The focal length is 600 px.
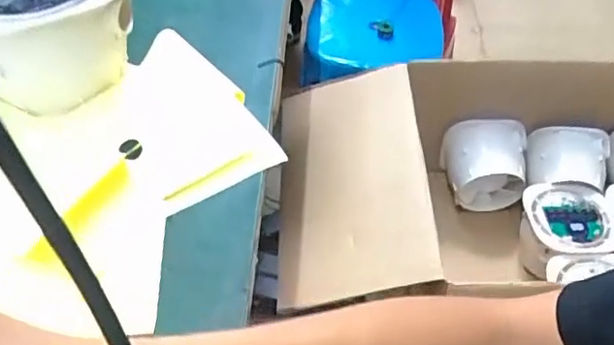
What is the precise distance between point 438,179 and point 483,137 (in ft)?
0.418

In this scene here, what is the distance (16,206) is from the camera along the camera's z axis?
55.1cm

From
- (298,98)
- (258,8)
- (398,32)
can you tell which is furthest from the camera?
(398,32)

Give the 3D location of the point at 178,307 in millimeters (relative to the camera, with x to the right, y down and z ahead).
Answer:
(-86, 93, 412)

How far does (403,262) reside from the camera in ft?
2.283

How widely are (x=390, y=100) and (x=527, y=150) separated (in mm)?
318

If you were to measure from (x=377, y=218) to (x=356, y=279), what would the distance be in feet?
0.266

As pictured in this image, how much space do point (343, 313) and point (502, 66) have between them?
0.703m

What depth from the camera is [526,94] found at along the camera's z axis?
3.188 feet

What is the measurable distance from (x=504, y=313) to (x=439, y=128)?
2.305 feet

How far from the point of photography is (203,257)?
0.436m

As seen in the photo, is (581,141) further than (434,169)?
No

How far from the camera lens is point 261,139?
49.9 centimetres

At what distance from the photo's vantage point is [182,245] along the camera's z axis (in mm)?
441

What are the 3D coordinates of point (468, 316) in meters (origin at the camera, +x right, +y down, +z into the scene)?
(0.091, 0.081, 0.324)

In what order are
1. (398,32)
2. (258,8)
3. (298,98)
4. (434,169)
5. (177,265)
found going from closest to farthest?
1. (177,265)
2. (258,8)
3. (298,98)
4. (434,169)
5. (398,32)

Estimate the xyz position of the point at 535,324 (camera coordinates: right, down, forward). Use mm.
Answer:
(126, 83, 314)

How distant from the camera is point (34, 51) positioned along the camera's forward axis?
0.473 metres

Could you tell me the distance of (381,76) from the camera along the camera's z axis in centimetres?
85.0

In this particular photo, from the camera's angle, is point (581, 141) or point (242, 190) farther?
point (581, 141)

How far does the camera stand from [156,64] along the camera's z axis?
553 millimetres

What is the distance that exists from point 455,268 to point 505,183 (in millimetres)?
167

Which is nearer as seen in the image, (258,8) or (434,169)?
(258,8)
